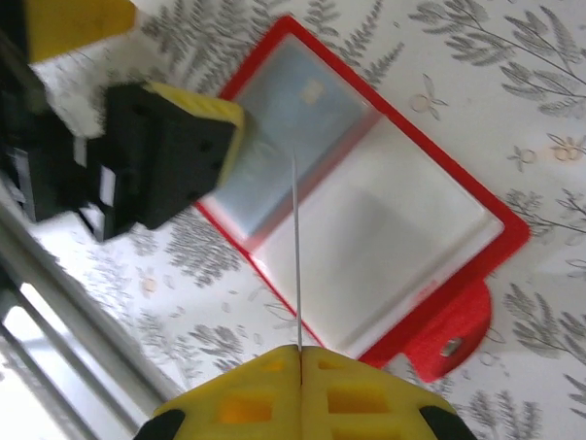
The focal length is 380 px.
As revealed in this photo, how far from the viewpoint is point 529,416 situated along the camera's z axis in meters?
0.159

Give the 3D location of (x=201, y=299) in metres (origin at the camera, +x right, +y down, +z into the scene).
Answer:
(-0.052, 0.045, 0.216)

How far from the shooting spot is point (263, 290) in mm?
202

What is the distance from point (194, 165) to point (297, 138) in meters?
0.056

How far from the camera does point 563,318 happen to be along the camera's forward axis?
15.6cm

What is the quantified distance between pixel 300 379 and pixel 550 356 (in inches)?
5.46

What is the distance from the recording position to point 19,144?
12.5 cm

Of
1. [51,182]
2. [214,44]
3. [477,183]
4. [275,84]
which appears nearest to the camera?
[51,182]

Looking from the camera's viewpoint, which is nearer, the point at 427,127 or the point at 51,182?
the point at 51,182

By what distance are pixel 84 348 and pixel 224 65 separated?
0.198 meters

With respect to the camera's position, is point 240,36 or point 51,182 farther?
point 240,36

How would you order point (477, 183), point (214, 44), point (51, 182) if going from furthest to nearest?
point (214, 44)
point (477, 183)
point (51, 182)

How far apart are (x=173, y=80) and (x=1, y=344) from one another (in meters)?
0.226

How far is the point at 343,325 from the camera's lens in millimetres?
180

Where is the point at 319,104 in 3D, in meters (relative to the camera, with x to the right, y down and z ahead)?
(0.013, -0.056, 0.183)

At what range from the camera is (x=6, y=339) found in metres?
0.270

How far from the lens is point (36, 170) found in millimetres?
132

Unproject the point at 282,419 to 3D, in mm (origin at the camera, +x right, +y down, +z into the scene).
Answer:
(-2, 32, 60)

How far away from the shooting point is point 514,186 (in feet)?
0.535

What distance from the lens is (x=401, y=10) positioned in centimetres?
18.1

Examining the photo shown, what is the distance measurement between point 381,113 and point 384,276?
7.6 cm

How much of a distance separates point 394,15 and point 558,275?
0.460ft

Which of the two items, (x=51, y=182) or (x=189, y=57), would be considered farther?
(x=189, y=57)
